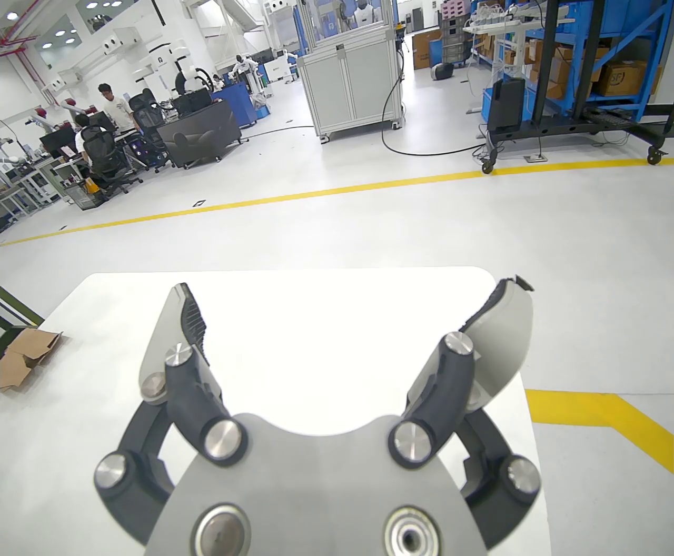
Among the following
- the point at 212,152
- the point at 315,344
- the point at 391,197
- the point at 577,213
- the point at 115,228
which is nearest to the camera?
the point at 315,344

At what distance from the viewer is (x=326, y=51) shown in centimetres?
231.8

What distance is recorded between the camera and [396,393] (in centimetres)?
29.4

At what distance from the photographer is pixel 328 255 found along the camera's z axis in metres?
1.50

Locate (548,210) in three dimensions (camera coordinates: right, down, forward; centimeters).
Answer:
(117.3, -32.2, 129.0)

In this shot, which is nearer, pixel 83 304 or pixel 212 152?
pixel 83 304

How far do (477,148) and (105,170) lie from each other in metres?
4.25

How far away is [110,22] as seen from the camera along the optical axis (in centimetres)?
476.7

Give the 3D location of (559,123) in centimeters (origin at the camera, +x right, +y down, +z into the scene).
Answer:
(160.4, -103.6, 162.2)

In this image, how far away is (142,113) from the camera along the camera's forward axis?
9.242 feet

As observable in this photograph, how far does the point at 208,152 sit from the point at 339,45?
1.88 metres

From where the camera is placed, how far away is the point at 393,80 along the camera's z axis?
2.41m

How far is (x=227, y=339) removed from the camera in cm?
41.9

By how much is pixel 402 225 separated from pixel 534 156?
1.22 metres

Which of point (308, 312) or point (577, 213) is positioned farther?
point (577, 213)

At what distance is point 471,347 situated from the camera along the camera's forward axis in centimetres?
7.5

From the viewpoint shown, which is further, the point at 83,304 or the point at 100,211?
the point at 100,211

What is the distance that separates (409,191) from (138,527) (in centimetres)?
196.3

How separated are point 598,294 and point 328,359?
1173 millimetres

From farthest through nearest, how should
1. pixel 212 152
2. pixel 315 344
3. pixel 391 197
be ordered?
pixel 212 152 → pixel 391 197 → pixel 315 344

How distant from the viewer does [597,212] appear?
118.4 cm

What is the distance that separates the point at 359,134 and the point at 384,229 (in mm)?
1994

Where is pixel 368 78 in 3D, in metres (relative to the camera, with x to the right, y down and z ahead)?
(0.362, -1.925, 2.424)
